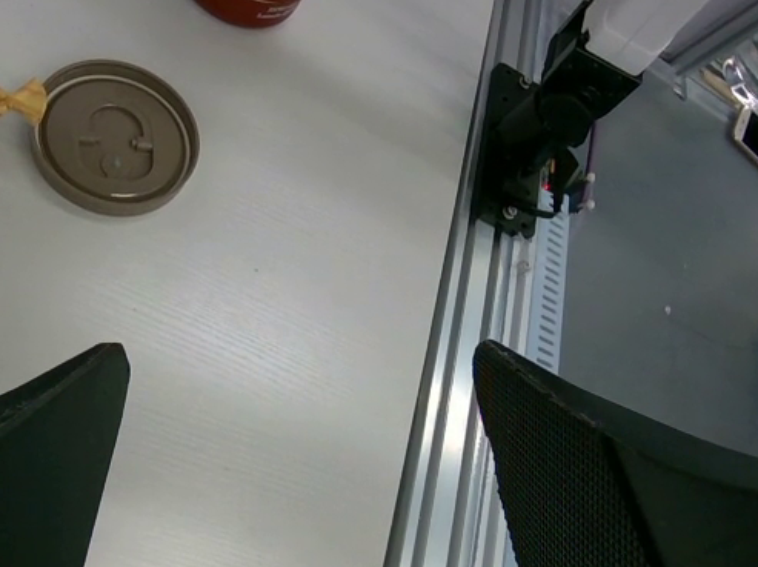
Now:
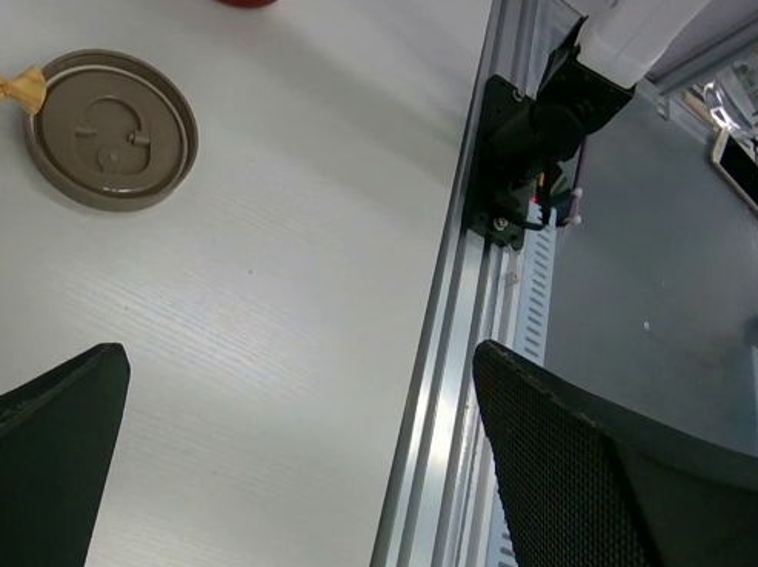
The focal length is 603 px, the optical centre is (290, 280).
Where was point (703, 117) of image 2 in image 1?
[723, 95]
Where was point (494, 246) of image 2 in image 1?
[504, 235]
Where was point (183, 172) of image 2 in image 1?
[186, 175]
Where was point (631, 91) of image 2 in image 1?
[639, 77]
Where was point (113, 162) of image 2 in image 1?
[116, 168]
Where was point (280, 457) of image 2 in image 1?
[291, 451]
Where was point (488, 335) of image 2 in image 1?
[500, 325]
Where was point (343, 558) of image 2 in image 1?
[358, 550]
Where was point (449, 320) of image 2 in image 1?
[460, 311]
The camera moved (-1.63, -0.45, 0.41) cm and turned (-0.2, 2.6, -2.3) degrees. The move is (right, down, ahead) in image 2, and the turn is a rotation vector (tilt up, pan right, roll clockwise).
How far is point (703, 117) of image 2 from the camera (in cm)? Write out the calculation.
Same point in image 1: (723, 95)
Lens distortion: small
Without the rotation = (723, 95) rotated by (0.2, -2.6, 2.3) degrees = (690, 115)
Parallax in x = 690 − 703 = -13 px
Pixels from centre = 690 − 290 = 400 px
Depth = (focal length × move right − pixels from centre × move ahead) / parallax = (603 × (-1.63) − 400 × 0.41) / (-13) = (-982.89 − 164) / (-13) = -1146.89 / (-13) = 88.2 cm
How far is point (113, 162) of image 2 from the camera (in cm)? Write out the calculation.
Same point in image 1: (116, 168)
Lens distortion: small
Without the rotation = (116, 168) rotated by (0.2, -2.6, 2.3) degrees = (91, 157)
Parallax in x = 91 − 113 = -22 px
Pixels from centre = 91 − 290 = -199 px
Depth = (focal length × move right − pixels from centre × move ahead) / parallax = (603 × (-1.63) − (-199) × 0.41) / (-22) = (-982.89 − (-81.59)) / (-22) = -901.3 / (-22) = 41.0 cm
